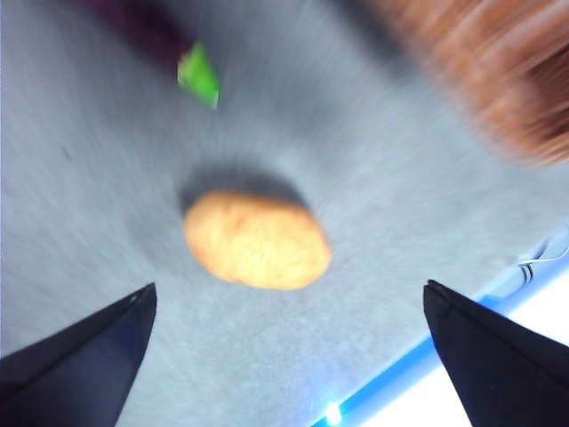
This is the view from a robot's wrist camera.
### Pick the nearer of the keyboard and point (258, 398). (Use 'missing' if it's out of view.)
missing

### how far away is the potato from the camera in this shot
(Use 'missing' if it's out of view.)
23.0 cm

